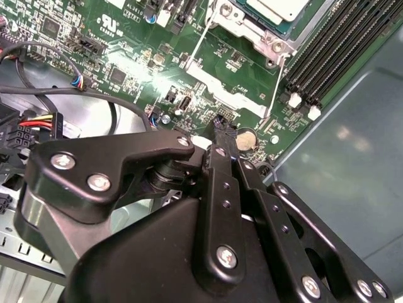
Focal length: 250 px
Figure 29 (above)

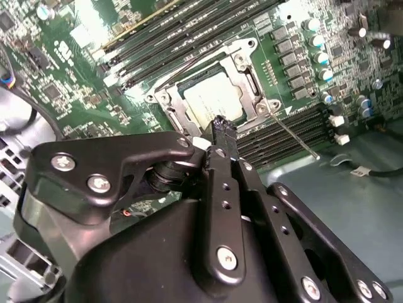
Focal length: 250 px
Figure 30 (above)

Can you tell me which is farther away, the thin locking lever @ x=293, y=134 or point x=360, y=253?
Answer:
That's the thin locking lever @ x=293, y=134.
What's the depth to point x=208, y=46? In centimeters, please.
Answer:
The depth is 19.4 cm.
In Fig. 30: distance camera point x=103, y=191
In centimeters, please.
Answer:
6.9 cm, roughly.
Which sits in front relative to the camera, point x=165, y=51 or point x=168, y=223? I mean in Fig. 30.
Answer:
Closer: point x=168, y=223
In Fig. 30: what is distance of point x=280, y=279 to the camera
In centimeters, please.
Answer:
The camera is 6.9 cm from point x=280, y=279.
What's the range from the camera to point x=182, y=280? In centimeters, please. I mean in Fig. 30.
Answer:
Estimated at 6.0 cm.
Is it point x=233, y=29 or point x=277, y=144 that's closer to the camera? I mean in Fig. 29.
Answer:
Point x=233, y=29, it seems.
